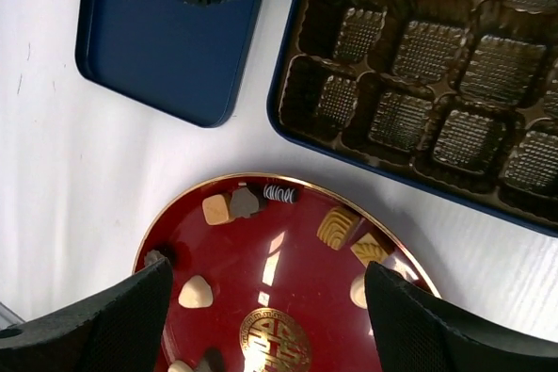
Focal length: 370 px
**Question:** Which way does the blue lid travel if it's shoved outward, away from the photo's middle, right or left?
(A) right (B) left
**Answer:** (B) left

**Question:** Is nudging the blue lid to the left in the camera frame the way to close the gap between it and the gripper?
(A) no (B) yes
**Answer:** (A) no

